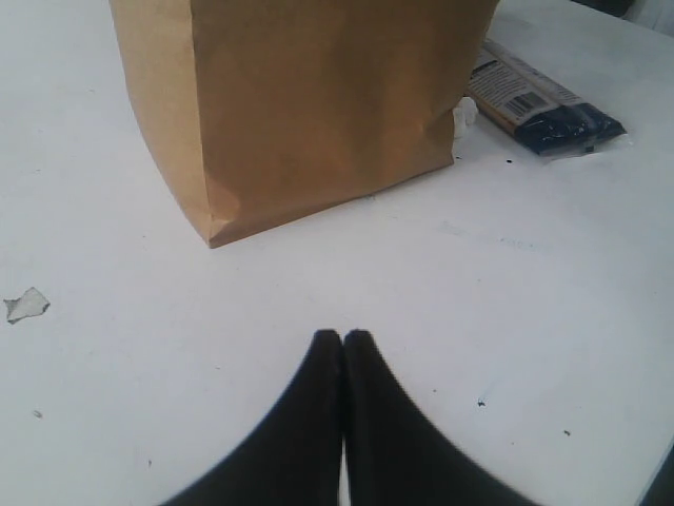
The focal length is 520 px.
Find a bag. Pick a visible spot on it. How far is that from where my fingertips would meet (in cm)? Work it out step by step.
Where the fingertips would meet: at (342, 367), depth ≈ 12.0 cm
Bag: at (305, 105), depth ≈ 28.1 cm
Forward = object depth - fingertip depth = 28.1 - 12.0 = 16.1 cm
Right of the fingertips ≈ -1.7 cm
Down from the fingertips ≈ -9.9 cm
Total distance = √(forward² + right² + down²) = √(16.1² + (-1.7)² + (-9.9)²) = 19.0 cm
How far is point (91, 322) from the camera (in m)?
0.285
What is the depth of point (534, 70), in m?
0.522
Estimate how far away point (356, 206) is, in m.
0.376
